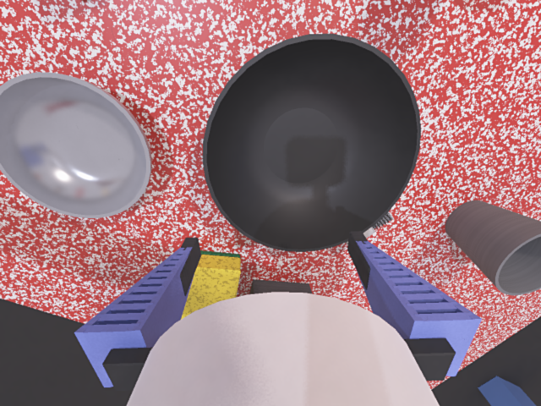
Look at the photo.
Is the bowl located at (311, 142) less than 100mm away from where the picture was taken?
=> nope
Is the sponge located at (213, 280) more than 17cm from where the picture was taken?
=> yep
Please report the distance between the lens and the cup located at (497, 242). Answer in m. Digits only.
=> 0.234
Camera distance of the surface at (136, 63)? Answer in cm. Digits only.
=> 19.7
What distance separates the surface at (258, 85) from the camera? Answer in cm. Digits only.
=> 18.9
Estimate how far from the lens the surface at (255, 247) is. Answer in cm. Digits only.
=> 28.8
